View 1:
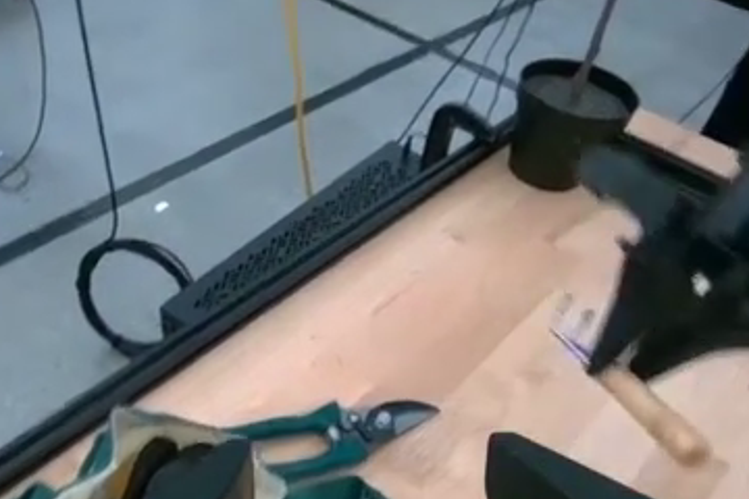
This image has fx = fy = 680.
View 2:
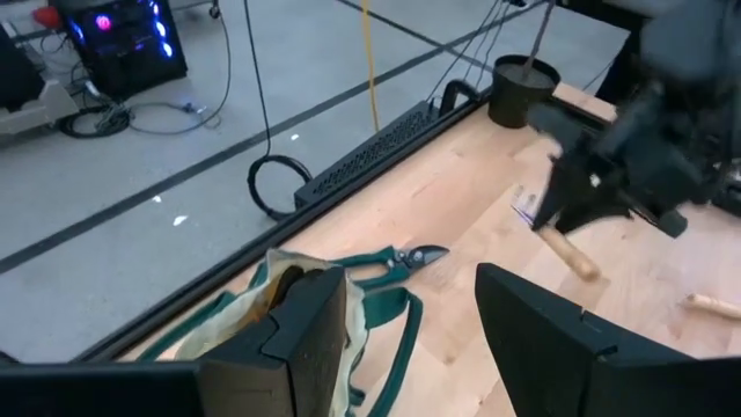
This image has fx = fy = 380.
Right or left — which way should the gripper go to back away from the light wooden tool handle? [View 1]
Left.

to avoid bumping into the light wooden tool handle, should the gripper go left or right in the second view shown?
Left.

